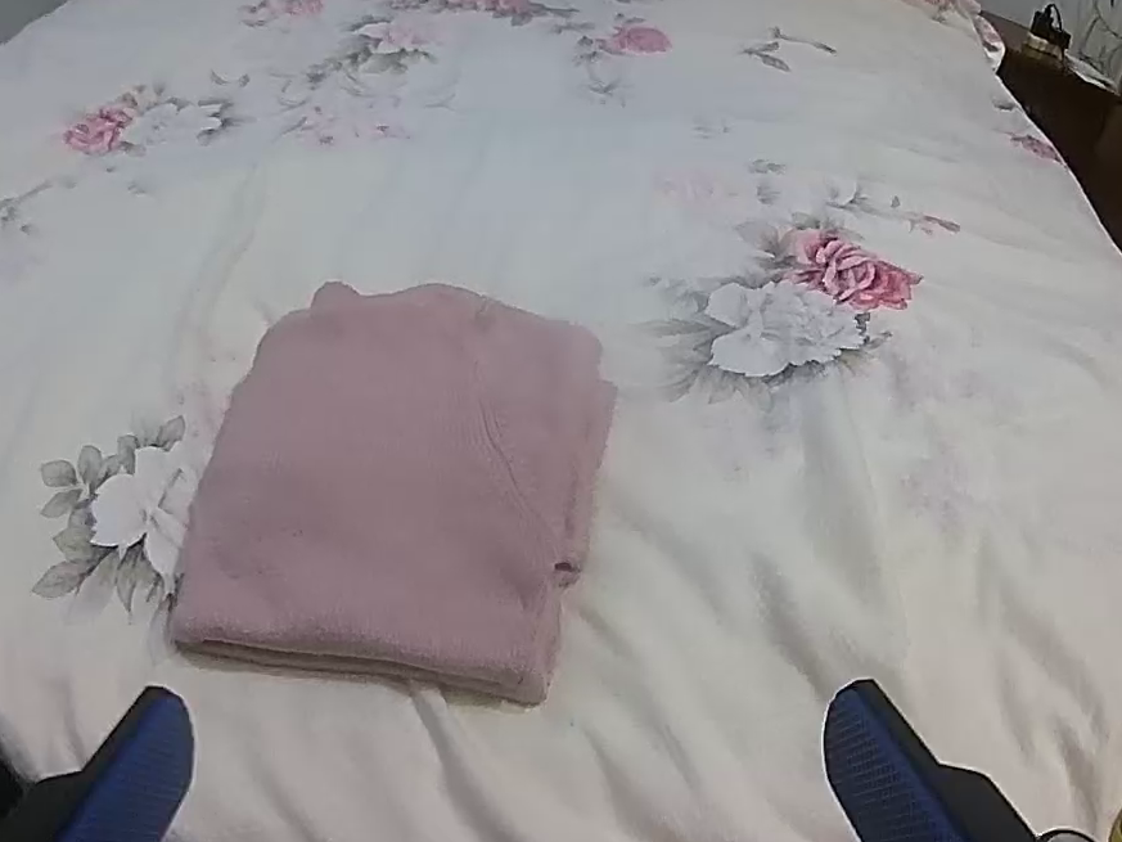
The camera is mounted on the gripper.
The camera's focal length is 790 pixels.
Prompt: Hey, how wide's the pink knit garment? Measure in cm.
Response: 25 cm.

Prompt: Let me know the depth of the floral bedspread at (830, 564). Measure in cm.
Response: 45 cm.

